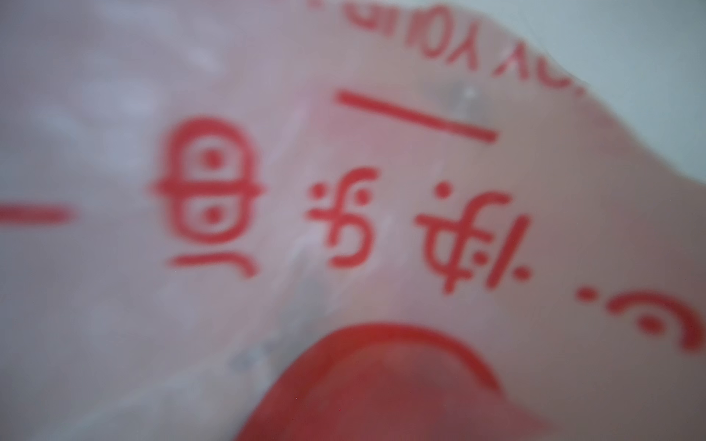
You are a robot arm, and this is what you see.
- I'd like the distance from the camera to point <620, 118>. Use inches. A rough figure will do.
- Point <620, 118> sits about 7 inches away.
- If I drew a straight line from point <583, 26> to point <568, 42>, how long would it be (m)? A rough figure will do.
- About 0.02 metres.
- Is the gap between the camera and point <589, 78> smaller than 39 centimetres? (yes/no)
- Yes.
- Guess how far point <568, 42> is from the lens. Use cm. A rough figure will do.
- I'd say 18 centimetres.
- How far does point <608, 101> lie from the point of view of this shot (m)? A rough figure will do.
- Around 0.17 metres.
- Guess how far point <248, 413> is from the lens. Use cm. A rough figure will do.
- 11 centimetres or so.
